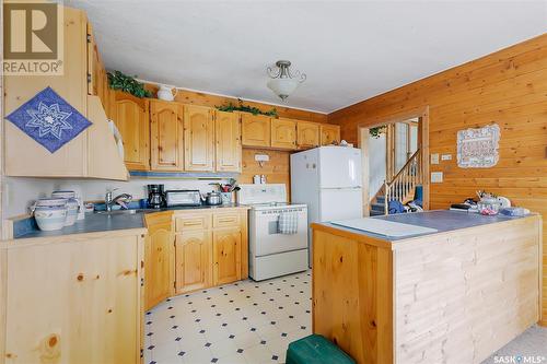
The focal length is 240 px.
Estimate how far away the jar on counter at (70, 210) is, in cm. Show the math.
Edges: (56, 190), (72, 225)
Real span: about 25.7 cm
Apparent span = sqrt((72 - 56)^2 + (225 - 190)^2) = 38 px
Distance = focal length * real span / apparent span = 240 * 25.7 / 38 = 162.3 cm
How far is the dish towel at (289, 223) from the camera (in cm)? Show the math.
Edges: (288, 211), (288, 234)
Real span: about 30.3 cm
Apparent span = 234 - 211 = 23 px
Distance = focal length * real span / apparent span = 240 * 30.3 / 23 = 316.2 cm
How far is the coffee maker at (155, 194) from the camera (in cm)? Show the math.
Edges: (156, 184), (156, 208)
Real span: about 29.9 cm
Apparent span = 208 - 184 = 24 px
Distance = focal length * real span / apparent span = 240 * 29.9 / 24 = 299.0 cm
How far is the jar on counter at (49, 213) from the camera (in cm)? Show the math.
Edges: (33, 214), (66, 214)
Real span: about 19.1 cm
Apparent span = 66 - 33 = 33 px
Distance = focal length * real span / apparent span = 240 * 19.1 / 33 = 138.9 cm
